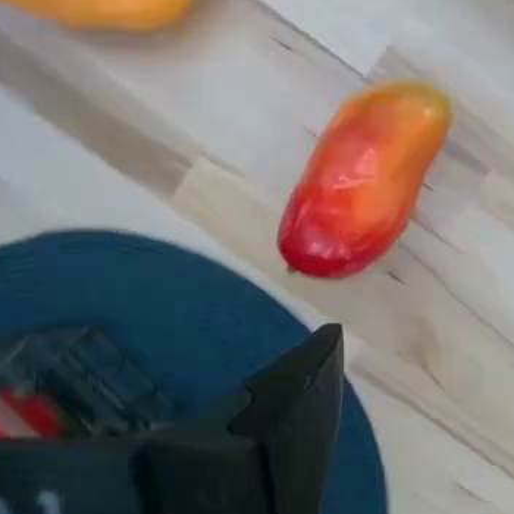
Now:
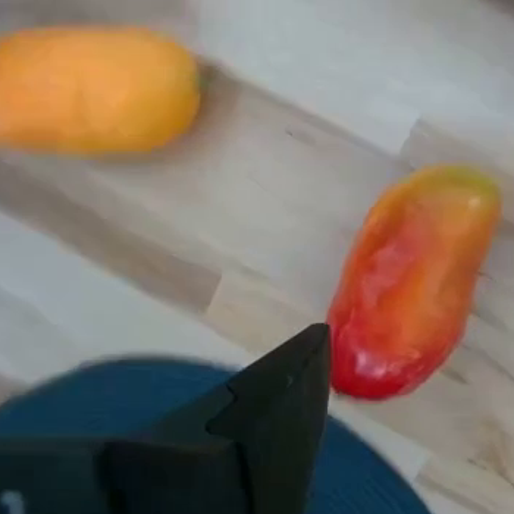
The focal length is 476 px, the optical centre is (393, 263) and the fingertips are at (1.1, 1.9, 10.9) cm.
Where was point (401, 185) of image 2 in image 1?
[368, 91]
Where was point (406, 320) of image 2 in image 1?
[357, 207]
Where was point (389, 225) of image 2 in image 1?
[354, 123]
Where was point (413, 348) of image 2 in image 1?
[360, 233]
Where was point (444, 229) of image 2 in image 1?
[400, 131]
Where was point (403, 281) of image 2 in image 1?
[358, 172]
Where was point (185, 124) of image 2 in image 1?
[178, 13]
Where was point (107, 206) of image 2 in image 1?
[88, 79]
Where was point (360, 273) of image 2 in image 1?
[322, 163]
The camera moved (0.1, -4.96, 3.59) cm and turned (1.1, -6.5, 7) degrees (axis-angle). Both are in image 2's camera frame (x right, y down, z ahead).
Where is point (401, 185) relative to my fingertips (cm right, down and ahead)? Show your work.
In image 1: (368, 91)
Lens distortion: small
With the camera's turn undone = (368, 91) rotated by (-1.1, 6.5, -7) degrees = (402, 103)
Shift in y = 103 − 185 = -82 px
Pixels from centre = 103 − 263 = -160 px
Depth = (focal length × move down − pixels from centre × move ahead) ÷ shift = (476 × (-4.96) − (-160) × 3.59) ÷ (-82) = (-2360.96 − (-574.4)) ÷ (-82) = -1786.56 ÷ (-82) = 21.8 cm
Right of the camera = (x − centre x) × depth ÷ focal length = (401 − 393) × 21.8 ÷ 476 = 0.4 cm
Down from the camera = (y − centre y) × depth ÷ focal length = (185 − 263) × 21.8 ÷ 476 = -3.6 cm
From the fingertips = (right, down, depth) − fingertips = (0.4, -3.6, 21.8) − (1.1, 1.9, 10.9) = (-0.7, -5.5, 10.9) cm
Between the fingers? no
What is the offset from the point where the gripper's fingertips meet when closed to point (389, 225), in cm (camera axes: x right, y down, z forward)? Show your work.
In image 1: (354, 123)
Lens distortion: small
With the camera's turn undone = (354, 123) rotated by (-1.1, 6.5, -7) degrees = (392, 136)
Shift in y = 136 − 225 = -89 px
Pixels from centre = 136 − 263 = -127 px
Depth = (focal length × move down − pixels from centre × move ahead) ÷ shift = (476 × (-4.96) − (-127) × 3.59) ÷ (-89) = (-2360.96 − (-455.93)) ÷ (-89) = -1905.03 ÷ (-89) = 21.4 cm
Right of the camera = (x − centre x) × depth ÷ focal length = (389 − 393) × 21.4 ÷ 476 = -0.2 cm
Down from the camera = (y − centre y) × depth ÷ focal length = (225 − 263) × 21.4 ÷ 476 = -1.7 cm
From the fingertips = (right, down, depth) − fingertips = (-0.2, -1.7, 21.4) − (1.1, 1.9, 10.9) = (-1.3, -3.6, 10.5) cm
Between the fingers? no
